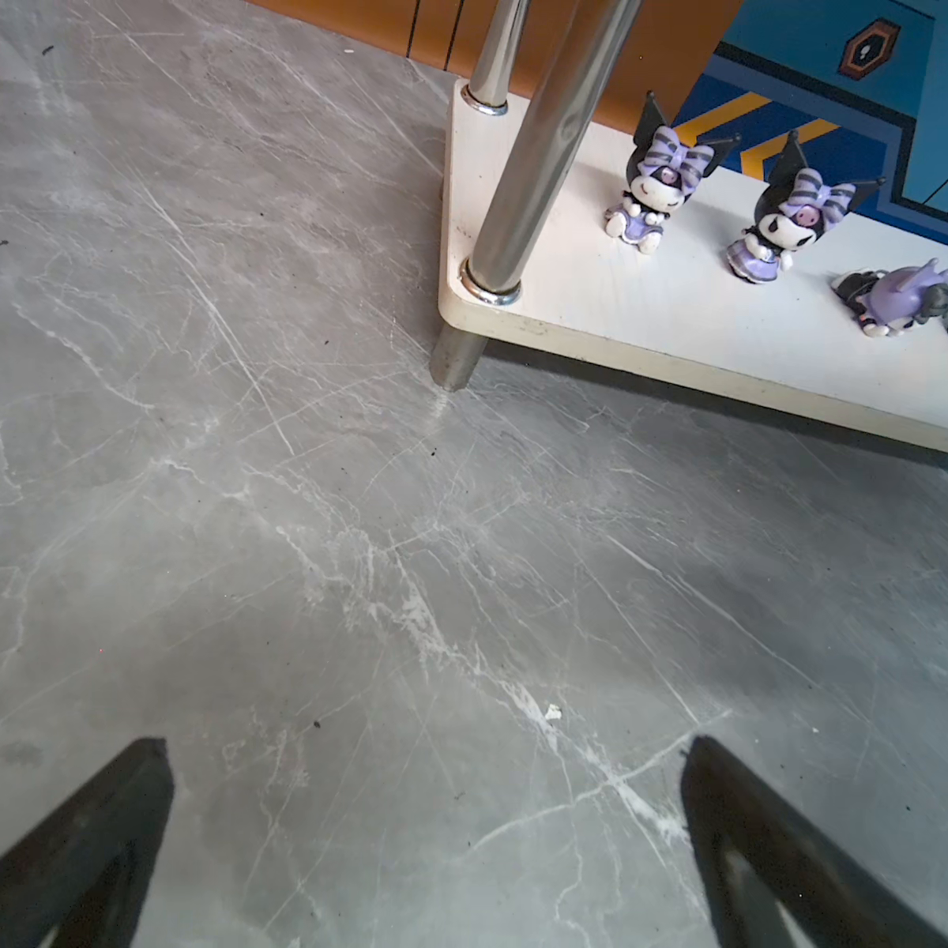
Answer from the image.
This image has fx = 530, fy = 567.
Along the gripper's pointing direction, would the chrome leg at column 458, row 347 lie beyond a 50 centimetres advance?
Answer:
no
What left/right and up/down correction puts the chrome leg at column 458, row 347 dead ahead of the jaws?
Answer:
Go 1.5 centimetres right and 1.5 centimetres up.
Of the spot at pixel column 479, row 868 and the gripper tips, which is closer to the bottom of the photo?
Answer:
The spot at pixel column 479, row 868 is closer to the bottom edge than the gripper tips.
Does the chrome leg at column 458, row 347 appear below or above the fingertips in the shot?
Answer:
The chrome leg at column 458, row 347 appears above the fingertips in the shot.
